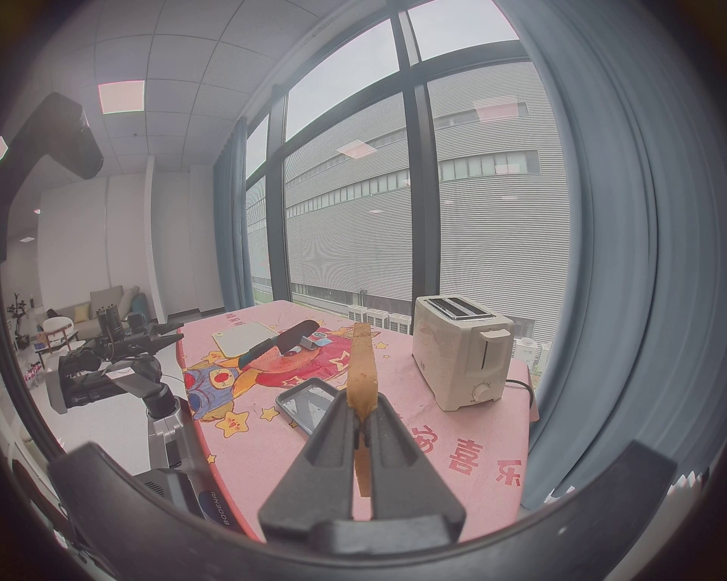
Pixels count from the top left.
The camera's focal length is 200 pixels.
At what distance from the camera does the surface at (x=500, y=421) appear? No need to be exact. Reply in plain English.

The surface at (x=500, y=421) sits 26 cm from the camera.

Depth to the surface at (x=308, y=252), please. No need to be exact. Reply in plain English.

The surface at (x=308, y=252) appears at a camera distance of 166 cm.

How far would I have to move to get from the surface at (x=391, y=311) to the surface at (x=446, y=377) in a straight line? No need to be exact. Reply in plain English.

From the surface at (x=391, y=311) to the surface at (x=446, y=377) it is 89 cm.

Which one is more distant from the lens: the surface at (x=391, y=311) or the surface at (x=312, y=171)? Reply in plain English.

Out of the surface at (x=391, y=311) and the surface at (x=312, y=171), the one further from the camera is the surface at (x=312, y=171).

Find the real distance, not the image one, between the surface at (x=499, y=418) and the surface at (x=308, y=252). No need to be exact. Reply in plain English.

The vector from the surface at (x=499, y=418) to the surface at (x=308, y=252) has a length of 165 cm.

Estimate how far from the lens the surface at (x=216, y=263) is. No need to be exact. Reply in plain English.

The surface at (x=216, y=263) is at a depth of 325 cm.

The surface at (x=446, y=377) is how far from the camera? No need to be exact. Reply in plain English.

The surface at (x=446, y=377) has a depth from the camera of 31 cm.

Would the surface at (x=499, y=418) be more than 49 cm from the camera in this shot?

no

